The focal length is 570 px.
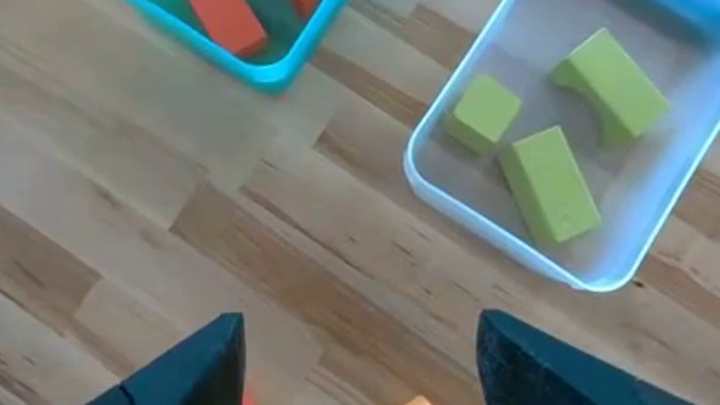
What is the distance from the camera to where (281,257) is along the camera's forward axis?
33.9cm

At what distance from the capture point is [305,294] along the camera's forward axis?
0.337 metres

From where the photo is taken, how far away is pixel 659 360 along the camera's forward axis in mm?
347

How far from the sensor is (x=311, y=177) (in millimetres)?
348

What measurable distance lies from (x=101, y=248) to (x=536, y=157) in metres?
0.259

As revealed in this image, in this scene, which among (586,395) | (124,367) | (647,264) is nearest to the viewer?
(586,395)

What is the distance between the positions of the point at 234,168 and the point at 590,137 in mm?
219

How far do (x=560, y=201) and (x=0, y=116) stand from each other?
338 millimetres

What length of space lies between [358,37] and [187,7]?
10.9 cm

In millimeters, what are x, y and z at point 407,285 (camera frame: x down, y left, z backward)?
(50, -28, -342)

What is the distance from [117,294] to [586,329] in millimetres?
283

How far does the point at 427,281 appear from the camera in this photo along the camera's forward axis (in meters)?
0.344

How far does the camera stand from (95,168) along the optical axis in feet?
1.110

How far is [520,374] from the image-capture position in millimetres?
88

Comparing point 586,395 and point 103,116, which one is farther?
point 103,116

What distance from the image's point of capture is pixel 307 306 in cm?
33.6

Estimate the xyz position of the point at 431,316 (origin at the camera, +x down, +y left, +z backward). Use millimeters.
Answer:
(69, -42, -341)

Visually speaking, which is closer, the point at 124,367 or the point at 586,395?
the point at 586,395

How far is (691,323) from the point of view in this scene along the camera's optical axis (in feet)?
1.153

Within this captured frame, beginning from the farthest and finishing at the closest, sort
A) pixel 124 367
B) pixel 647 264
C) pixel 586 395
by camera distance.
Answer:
1. pixel 647 264
2. pixel 124 367
3. pixel 586 395

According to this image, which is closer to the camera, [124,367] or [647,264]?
[124,367]

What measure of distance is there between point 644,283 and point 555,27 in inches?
6.56

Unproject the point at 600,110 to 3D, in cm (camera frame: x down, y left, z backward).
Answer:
(-5.2, -13.8, -34.2)
